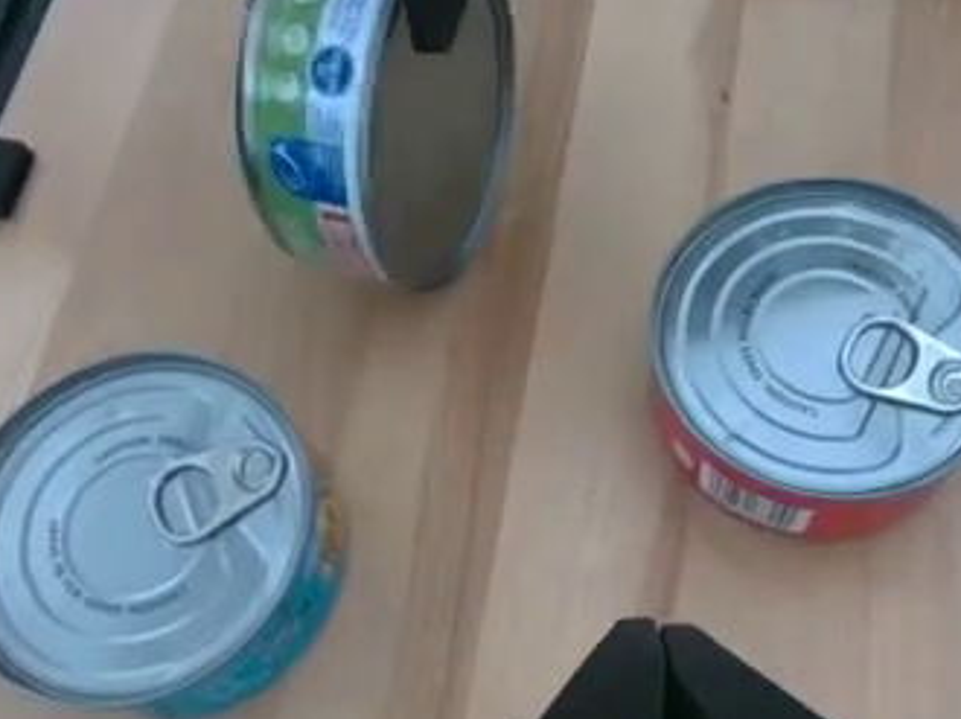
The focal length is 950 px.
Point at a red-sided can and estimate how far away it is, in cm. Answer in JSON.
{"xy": [837, 347], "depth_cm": 22.3}
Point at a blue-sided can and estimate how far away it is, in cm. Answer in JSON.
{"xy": [155, 537], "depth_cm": 21.5}
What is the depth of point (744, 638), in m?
0.23
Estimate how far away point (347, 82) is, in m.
0.19
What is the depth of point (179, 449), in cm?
22.2
